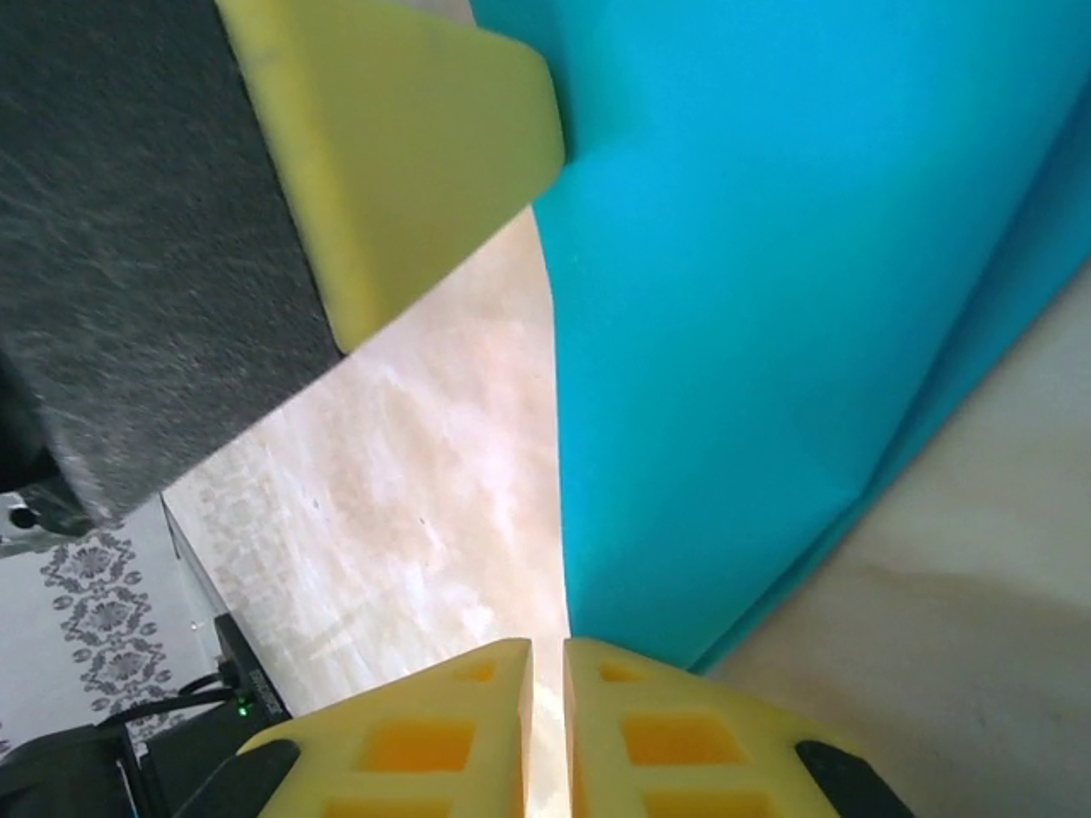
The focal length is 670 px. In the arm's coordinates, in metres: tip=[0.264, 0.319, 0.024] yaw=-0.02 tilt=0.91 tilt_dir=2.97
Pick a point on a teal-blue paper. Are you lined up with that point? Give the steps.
Teal-blue paper: at (815, 205)
Where the gripper would land, going straight down: (619, 632)
Offset right in the picture ~ 0.024 m
Offset up in the picture ~ 0.062 m
Picture right, in the arm's axes = (cos(yaw), sin(yaw)) = (cos(-0.02), sin(-0.02)) = (1.000, -0.020)
Picture up, in the arm's axes = (-sin(yaw), cos(yaw)) = (0.020, 1.000)
Move = offset right * picture right + offset up * picture up = 0.024 * (1.000, -0.020) + 0.062 * (0.020, 1.000) = (0.025, 0.062) m
Target = tip + move = (0.264, 0.319) + (0.025, 0.062) = (0.289, 0.381) m
Distance to move = sqrt(0.025**2 + 0.062**2) = 0.067 m
Lined up (within 0.02 m)? 0.067 >= 0.02, so no
